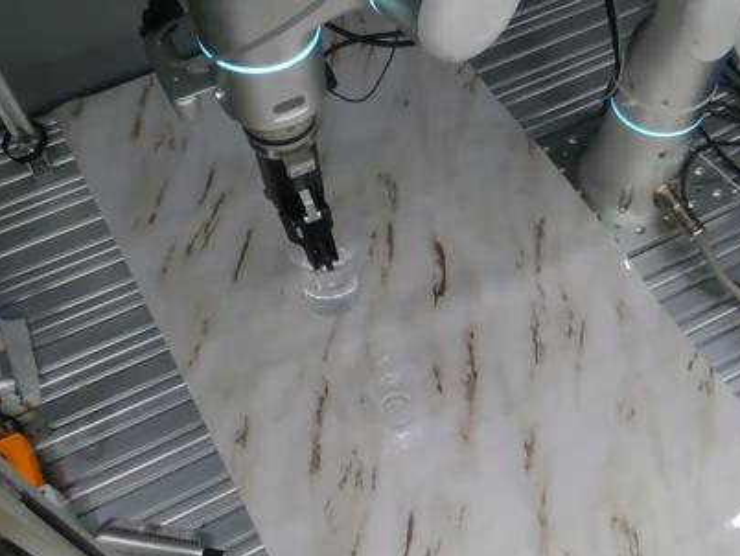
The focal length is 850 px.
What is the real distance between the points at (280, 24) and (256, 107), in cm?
9.0
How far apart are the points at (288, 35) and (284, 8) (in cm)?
2.7
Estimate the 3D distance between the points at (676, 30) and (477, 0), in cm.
41.1
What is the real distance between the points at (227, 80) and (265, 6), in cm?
9.2
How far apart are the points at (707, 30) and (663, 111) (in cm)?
13.8
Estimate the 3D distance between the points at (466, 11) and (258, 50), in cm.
16.7
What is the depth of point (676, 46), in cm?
95.7
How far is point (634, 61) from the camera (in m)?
1.016
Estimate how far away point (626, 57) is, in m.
1.030
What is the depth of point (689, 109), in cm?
104.7
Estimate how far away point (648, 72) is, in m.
1.006
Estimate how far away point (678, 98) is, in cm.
102.3
